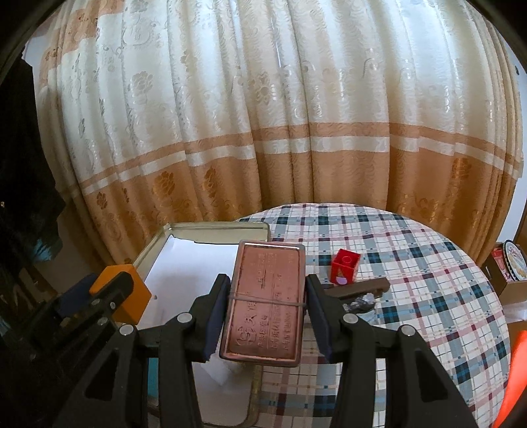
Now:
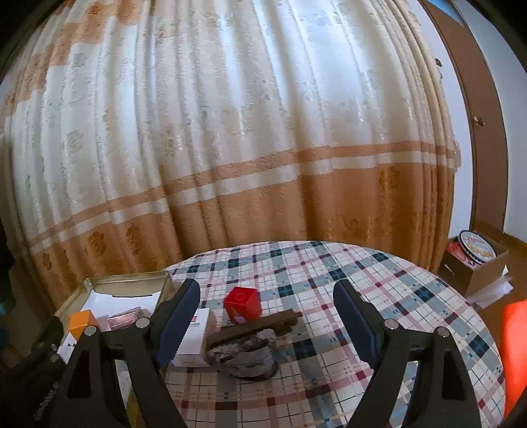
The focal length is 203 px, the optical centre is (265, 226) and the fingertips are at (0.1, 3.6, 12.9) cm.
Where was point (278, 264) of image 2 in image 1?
[366, 230]
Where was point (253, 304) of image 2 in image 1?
[356, 267]
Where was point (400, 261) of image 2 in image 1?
[464, 255]
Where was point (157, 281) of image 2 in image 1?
[252, 231]
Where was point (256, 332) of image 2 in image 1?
[359, 294]
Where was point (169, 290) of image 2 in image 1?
[267, 242]
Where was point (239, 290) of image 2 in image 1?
[345, 253]
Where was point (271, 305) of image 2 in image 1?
[363, 269]
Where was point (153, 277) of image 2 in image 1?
[248, 226]
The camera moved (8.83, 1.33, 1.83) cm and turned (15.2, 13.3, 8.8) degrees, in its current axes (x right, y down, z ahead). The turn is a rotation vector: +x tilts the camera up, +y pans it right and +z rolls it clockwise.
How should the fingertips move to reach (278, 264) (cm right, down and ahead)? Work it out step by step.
Same point in image 1: (366, 230)
Lens distortion: too large to triangulate
Depth by eye: about 35.0 cm
Right of the camera = (x - centre x) * depth / focal length = (278 - 265) * 35.0 / 203 = 2.2 cm
Down from the camera = (y - centre y) * depth / focal length = (264 - 226) * 35.0 / 203 = 6.6 cm
From the fingertips = (right, down, depth) - fingertips = (2.2, 6.6, 35.0) - (0.1, 3.6, 12.9) = (2.1, 3.0, 22.1) cm
Would closing now pinch that exact spot? no
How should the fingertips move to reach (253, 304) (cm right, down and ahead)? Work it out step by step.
Same point in image 1: (356, 267)
Lens distortion: too large to triangulate
Depth by eye: about 22.4 cm
Right of the camera: about -1.4 cm
Down from the camera: about 9.0 cm
From the fingertips = (right, down, depth) - fingertips = (-1.4, 9.0, 22.4) - (0.1, 3.6, 12.9) = (-1.5, 5.4, 9.5) cm
Would closing now pinch that exact spot? no
